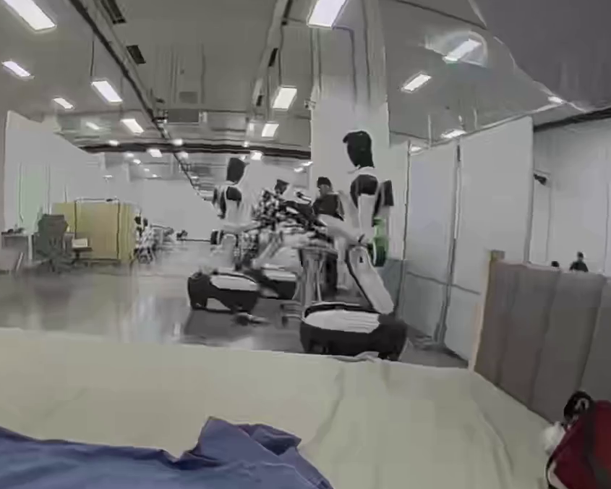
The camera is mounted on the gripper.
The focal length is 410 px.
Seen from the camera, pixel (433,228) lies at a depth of 3.966 m.
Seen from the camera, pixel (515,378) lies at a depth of 1.039 m.
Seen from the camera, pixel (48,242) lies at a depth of 6.148 m.
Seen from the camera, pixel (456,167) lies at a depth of 3.600 m.
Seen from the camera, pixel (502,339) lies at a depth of 1.150 m.
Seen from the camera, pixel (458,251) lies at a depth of 3.485 m.
